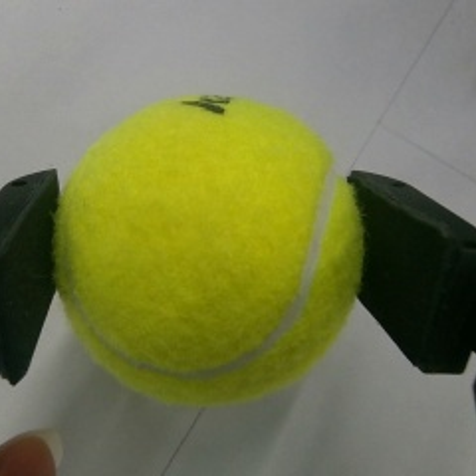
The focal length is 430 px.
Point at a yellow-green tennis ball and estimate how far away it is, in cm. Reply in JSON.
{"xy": [207, 238], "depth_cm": 5.9}
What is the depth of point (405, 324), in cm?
8.4
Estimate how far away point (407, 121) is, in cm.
18.0
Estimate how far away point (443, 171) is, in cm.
17.2
